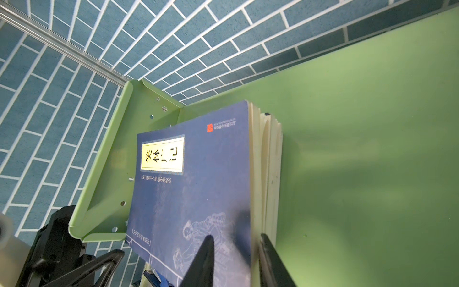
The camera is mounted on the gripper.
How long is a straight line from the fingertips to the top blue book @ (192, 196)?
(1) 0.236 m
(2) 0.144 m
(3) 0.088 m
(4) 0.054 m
4
